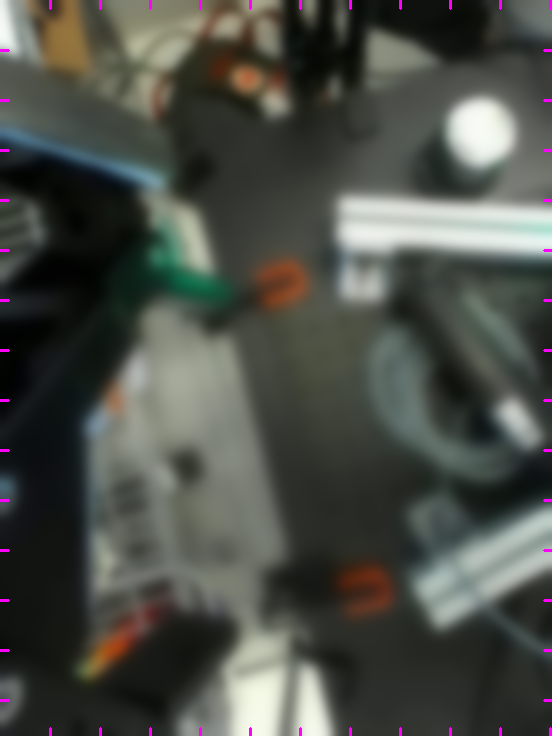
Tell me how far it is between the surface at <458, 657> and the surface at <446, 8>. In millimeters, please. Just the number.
967
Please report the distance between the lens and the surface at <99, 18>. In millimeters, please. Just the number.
1267
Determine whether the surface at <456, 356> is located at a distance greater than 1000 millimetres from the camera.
no
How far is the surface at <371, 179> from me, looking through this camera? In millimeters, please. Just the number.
525
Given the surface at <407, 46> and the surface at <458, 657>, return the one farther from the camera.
surface at <407, 46>
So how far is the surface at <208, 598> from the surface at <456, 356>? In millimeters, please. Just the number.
707
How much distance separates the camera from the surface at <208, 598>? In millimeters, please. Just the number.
970
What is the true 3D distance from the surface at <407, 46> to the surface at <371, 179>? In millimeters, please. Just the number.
906
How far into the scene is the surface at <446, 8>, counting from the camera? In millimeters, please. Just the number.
932
